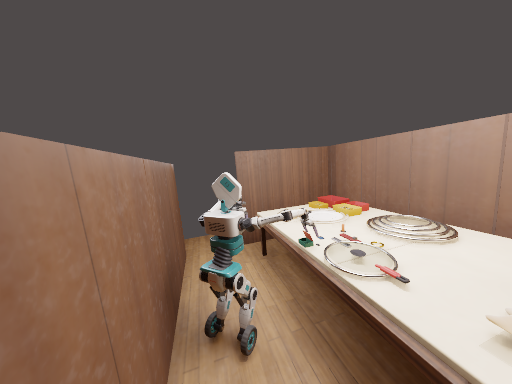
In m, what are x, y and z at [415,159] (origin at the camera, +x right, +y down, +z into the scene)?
(2.101, -0.428, 2.390)

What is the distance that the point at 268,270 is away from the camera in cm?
272.0

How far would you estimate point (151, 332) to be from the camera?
1.185m

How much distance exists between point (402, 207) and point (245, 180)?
8.289 ft

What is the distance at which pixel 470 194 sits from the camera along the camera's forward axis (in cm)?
193.8

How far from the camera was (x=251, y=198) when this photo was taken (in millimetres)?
3598

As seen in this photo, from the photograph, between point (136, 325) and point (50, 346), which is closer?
point (50, 346)

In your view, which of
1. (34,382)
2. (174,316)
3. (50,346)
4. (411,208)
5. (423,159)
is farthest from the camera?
(411,208)

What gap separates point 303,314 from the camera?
189.0cm

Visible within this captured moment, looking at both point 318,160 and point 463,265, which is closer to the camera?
point 463,265

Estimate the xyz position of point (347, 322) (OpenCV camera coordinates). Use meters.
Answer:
(0.886, 1.264, 1.758)

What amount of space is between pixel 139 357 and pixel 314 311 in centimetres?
160.5

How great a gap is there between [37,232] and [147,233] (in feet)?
3.038

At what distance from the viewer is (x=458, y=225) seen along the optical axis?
2.061 m

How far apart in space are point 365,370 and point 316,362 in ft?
1.142

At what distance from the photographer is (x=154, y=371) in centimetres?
115.3

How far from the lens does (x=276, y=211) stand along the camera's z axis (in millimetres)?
3071

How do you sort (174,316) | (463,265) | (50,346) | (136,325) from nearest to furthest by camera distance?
1. (50,346)
2. (136,325)
3. (463,265)
4. (174,316)

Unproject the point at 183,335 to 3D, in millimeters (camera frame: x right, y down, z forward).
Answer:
(-704, 1393, 1762)

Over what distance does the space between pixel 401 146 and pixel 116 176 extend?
3.235 m

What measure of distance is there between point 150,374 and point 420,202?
10.617 ft

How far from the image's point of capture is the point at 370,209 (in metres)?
2.749

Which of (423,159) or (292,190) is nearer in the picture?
(423,159)
